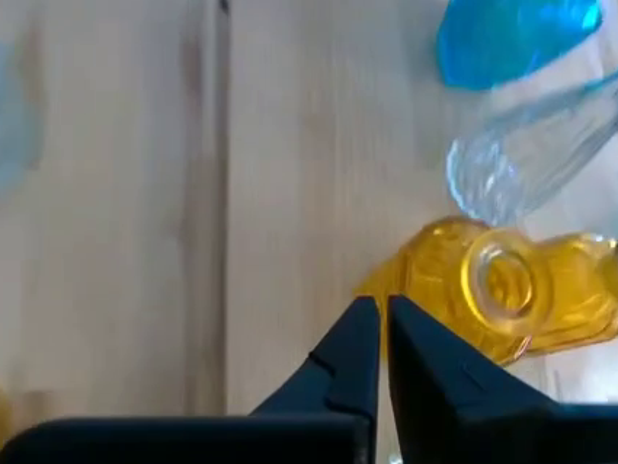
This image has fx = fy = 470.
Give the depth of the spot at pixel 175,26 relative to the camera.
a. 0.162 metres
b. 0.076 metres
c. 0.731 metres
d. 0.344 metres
d

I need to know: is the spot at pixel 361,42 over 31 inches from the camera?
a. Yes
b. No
b

